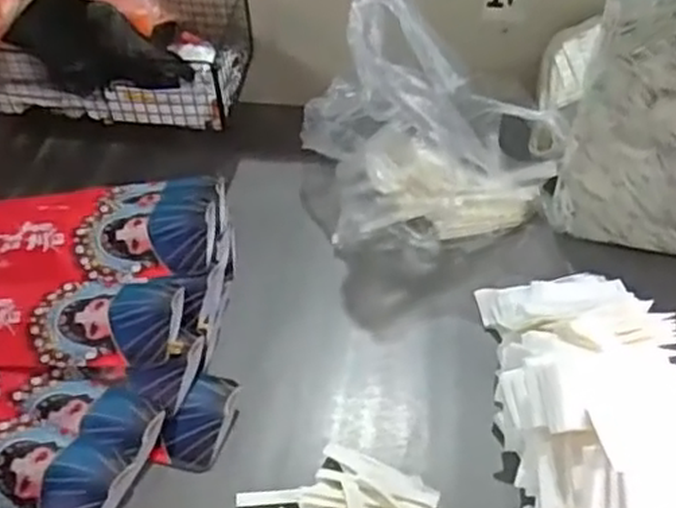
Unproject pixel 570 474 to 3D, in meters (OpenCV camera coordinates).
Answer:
(0.146, 0.139, 0.465)

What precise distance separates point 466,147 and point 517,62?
0.694 feet

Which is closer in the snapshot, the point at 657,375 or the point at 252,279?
the point at 657,375

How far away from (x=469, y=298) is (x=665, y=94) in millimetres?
253

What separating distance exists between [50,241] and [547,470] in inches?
18.07

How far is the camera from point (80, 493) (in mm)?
543

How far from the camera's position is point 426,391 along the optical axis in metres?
0.641

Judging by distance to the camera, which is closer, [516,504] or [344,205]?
[516,504]

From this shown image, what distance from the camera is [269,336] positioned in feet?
2.210

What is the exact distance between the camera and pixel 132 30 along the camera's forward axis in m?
0.769

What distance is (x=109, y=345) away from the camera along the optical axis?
0.611 meters

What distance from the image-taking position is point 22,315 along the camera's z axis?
635mm

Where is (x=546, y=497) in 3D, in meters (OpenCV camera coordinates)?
(0.131, 0.153, 0.467)

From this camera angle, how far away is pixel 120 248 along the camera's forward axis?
0.668 meters

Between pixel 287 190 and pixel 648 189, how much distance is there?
36.1 cm

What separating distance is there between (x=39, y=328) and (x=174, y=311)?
10.8cm

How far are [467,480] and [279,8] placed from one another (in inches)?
21.33

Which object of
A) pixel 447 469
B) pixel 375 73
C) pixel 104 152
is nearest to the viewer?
pixel 447 469

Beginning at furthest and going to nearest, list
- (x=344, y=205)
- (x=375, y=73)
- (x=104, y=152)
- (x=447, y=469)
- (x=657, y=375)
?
(x=104, y=152), (x=344, y=205), (x=375, y=73), (x=447, y=469), (x=657, y=375)

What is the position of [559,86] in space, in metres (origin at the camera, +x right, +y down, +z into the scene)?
(0.233, -0.175, 0.801)

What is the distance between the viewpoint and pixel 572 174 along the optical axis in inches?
28.70

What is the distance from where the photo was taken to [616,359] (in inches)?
21.46

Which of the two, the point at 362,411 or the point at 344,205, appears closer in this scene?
the point at 362,411
